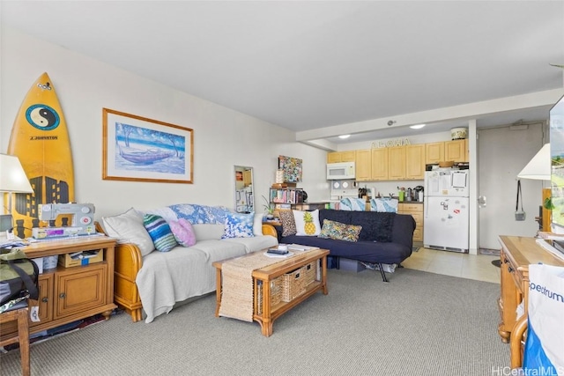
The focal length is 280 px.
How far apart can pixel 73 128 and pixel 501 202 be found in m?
6.78

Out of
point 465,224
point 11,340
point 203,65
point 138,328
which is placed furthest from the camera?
point 465,224

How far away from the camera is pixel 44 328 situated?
1.95 metres

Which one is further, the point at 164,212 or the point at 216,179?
the point at 216,179

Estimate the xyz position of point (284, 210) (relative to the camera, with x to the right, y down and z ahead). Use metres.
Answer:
(0.04, 0.37, 4.60)

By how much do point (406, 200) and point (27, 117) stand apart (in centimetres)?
616

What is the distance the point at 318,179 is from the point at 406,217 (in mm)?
2985

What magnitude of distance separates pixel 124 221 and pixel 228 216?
4.55 ft

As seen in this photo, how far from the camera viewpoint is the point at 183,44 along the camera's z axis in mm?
2480

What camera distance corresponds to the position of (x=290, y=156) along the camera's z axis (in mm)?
5703

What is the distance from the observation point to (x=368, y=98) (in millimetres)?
3814

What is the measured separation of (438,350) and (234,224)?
2.53 m

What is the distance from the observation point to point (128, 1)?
1934 mm

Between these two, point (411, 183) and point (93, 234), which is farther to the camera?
point (411, 183)

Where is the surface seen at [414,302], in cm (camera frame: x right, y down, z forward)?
(129, 111, 268)

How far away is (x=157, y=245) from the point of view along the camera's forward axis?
2650 millimetres

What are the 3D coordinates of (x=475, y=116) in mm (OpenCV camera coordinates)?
(2816, -1039, 4016)

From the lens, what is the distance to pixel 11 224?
2074mm

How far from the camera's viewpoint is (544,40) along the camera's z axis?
2395mm

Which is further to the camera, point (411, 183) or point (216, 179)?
point (411, 183)

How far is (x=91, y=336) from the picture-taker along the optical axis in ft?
6.69

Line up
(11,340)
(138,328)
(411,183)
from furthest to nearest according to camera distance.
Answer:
(411,183) > (138,328) > (11,340)

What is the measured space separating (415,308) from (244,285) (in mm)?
1602
